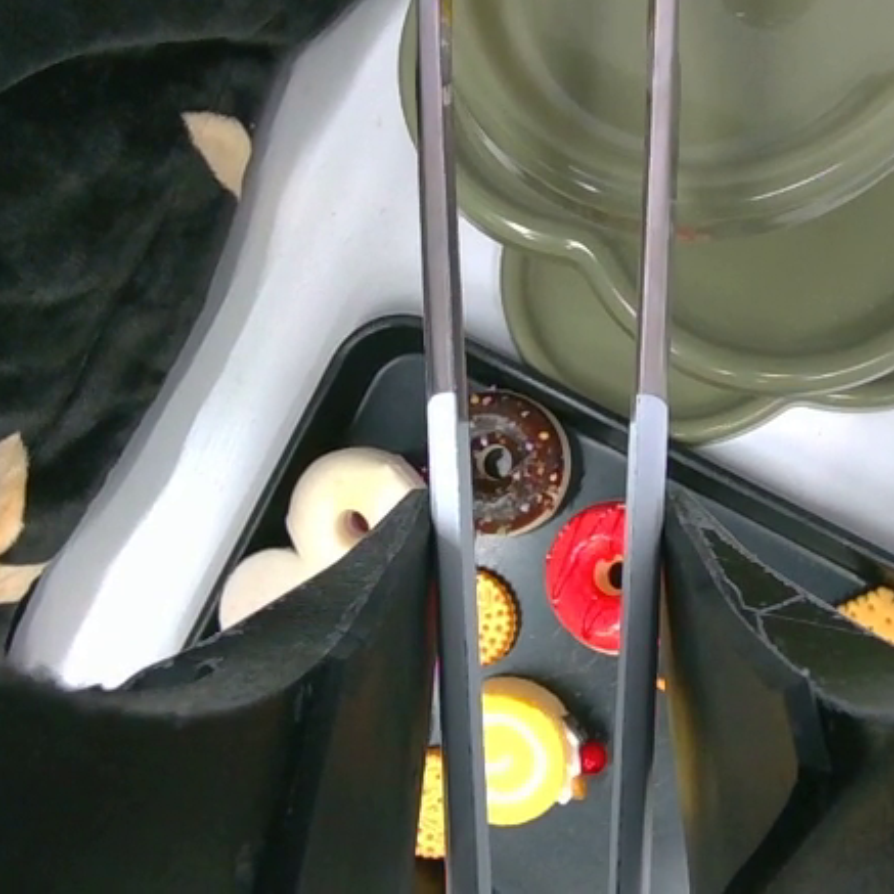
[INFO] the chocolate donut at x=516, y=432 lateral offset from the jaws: left 1.7 centimeters
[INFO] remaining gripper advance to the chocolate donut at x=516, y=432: 16.5 centimeters
